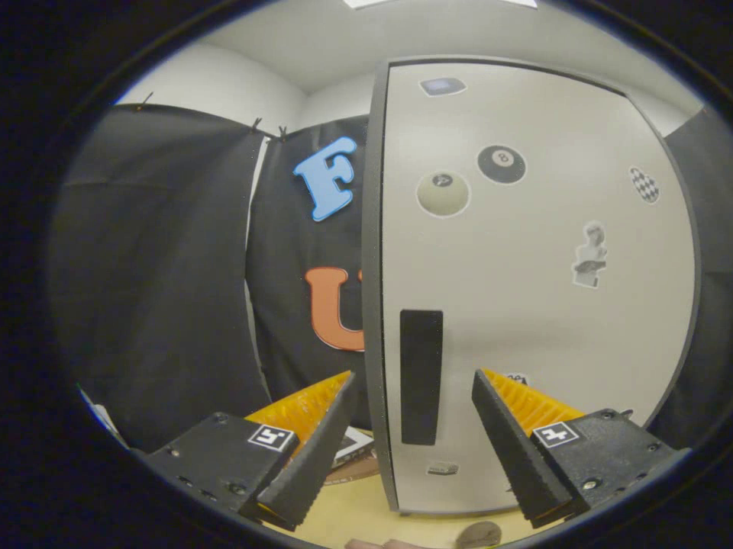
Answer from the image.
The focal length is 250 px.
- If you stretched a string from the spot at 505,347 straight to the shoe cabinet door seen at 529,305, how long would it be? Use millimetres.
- Looks like 51 millimetres.
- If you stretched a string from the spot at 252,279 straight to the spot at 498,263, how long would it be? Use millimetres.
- Looks like 894 millimetres.
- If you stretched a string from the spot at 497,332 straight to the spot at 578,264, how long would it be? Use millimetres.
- Looks like 112 millimetres.
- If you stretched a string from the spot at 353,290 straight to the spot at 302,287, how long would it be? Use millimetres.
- Looks like 187 millimetres.
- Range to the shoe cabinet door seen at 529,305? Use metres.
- Roughly 0.186 metres.
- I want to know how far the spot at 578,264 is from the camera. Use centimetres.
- It's roughly 16.7 centimetres from the lens.
